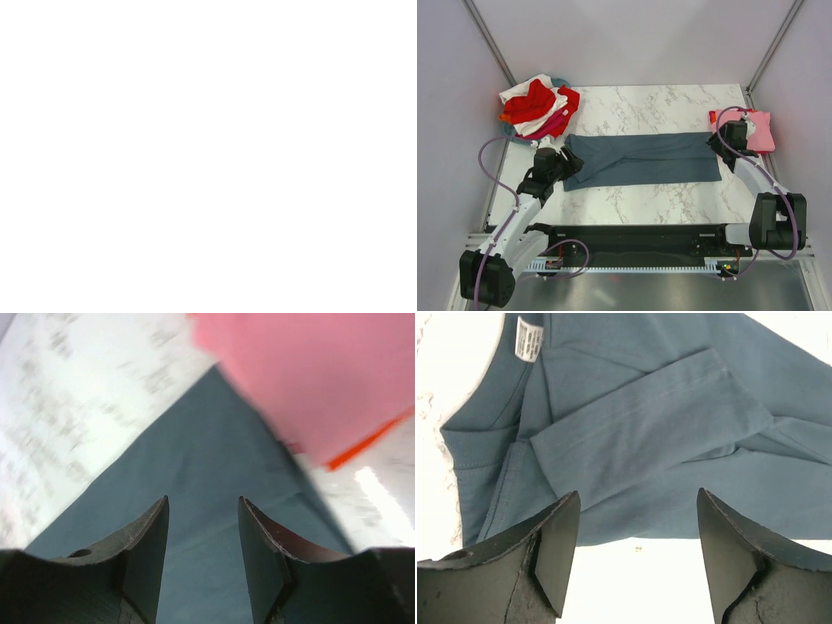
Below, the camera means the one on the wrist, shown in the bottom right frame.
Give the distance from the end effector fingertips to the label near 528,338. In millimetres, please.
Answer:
The label near 528,338 is 148mm away.
